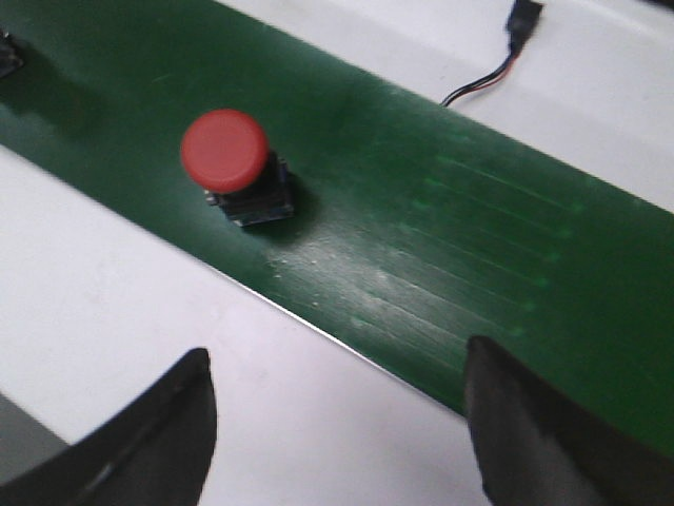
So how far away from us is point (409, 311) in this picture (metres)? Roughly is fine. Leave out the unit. 0.27
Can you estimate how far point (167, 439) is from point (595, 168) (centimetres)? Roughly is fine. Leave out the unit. 34
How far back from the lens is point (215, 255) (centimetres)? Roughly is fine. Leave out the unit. 29
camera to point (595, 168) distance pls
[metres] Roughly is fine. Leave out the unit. 0.35
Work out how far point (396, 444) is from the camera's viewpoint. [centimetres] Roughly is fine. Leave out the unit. 33
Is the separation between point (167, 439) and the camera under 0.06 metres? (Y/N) N.
